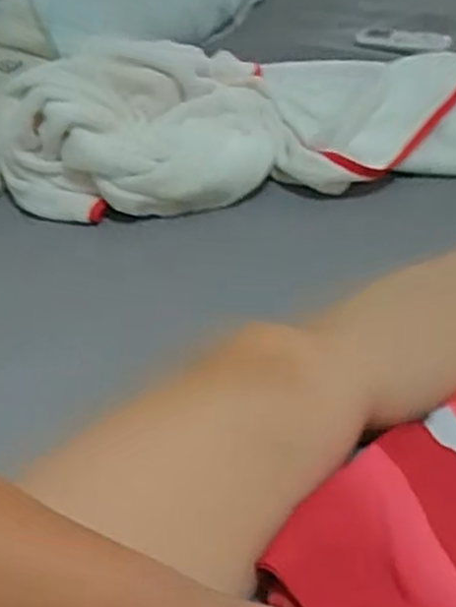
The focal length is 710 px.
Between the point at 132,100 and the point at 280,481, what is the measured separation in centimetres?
46.9

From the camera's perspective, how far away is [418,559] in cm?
43.0

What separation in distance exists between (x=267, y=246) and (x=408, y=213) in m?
0.17

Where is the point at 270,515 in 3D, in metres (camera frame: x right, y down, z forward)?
(0.031, 0.157, 0.518)

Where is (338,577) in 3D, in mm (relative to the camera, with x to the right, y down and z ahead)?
(70, 173, 437)

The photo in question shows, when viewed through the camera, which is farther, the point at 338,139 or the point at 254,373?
the point at 338,139

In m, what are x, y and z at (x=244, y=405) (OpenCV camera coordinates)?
(0.013, 0.077, 0.530)

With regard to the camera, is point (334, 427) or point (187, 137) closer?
point (334, 427)

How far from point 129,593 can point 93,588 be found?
0.057 feet

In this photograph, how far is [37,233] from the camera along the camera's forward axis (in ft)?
2.83

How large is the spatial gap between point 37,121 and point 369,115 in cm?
38.5

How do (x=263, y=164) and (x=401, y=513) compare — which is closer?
(x=401, y=513)

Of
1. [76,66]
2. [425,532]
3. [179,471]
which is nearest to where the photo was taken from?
[425,532]

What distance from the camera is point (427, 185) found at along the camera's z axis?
84.5 cm

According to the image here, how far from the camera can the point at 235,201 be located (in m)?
0.84

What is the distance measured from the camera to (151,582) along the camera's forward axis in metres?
0.31

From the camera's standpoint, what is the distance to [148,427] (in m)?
0.53

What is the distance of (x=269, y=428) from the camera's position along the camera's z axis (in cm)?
53.1

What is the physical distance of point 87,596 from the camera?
1.025 feet

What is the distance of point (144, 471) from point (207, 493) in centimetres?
5.1

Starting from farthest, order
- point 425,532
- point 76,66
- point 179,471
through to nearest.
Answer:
point 76,66 → point 179,471 → point 425,532

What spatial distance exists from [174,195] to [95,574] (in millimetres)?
567

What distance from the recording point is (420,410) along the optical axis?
562 millimetres
